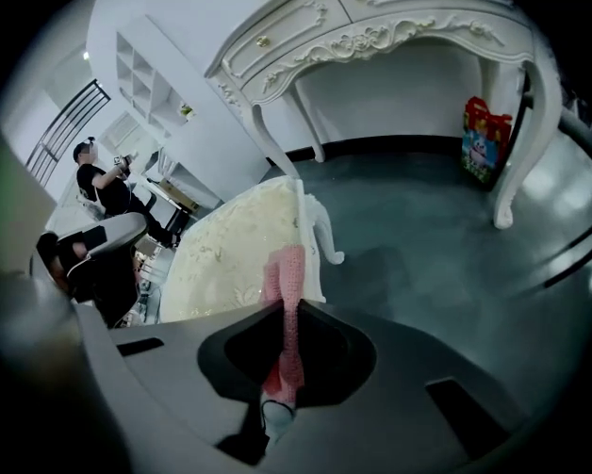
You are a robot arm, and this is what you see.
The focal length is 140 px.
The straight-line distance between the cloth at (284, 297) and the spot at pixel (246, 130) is 137 centimeters.
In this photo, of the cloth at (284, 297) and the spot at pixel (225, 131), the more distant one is the spot at pixel (225, 131).
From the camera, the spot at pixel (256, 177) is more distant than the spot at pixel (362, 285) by 75 centimeters.
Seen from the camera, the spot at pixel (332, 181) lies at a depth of 78 centimeters.
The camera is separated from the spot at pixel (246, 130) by 100 centimeters.
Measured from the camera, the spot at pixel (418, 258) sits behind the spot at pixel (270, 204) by 21 centimeters.
